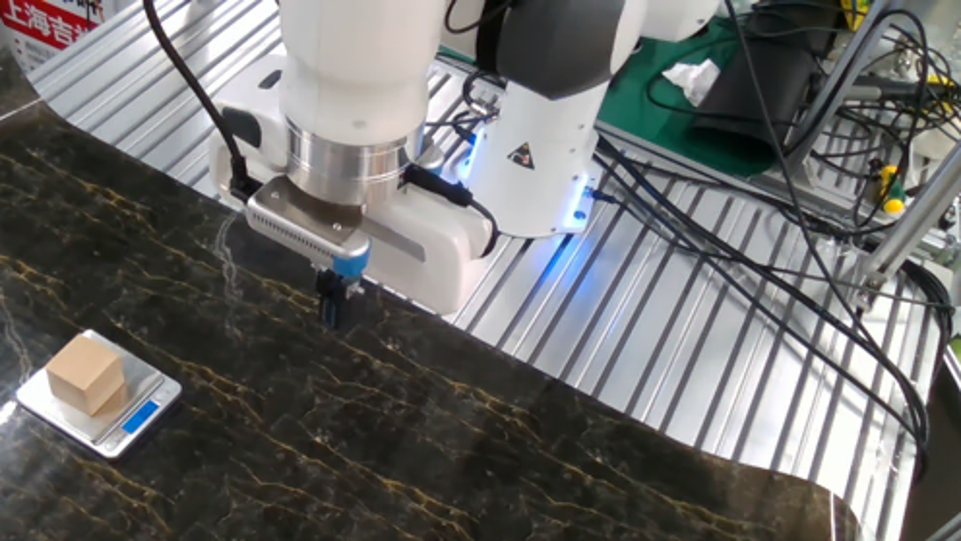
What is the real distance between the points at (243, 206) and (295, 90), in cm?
15.1
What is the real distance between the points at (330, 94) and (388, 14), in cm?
5.8
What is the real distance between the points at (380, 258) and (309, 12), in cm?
18.0
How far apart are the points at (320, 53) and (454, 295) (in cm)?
18.0
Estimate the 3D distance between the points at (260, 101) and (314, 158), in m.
0.055
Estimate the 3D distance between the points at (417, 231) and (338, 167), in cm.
6.6
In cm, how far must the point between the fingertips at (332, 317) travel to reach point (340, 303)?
3.5
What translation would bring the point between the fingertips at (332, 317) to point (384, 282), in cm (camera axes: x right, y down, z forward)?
4.1, -2.0, -9.9
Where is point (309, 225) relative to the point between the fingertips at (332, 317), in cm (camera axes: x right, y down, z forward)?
-1.0, -5.8, -9.5
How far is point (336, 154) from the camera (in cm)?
49.2
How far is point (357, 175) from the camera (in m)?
0.504
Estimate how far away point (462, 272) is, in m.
0.548
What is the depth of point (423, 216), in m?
0.537
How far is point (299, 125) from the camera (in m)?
0.493
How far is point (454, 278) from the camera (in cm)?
54.6
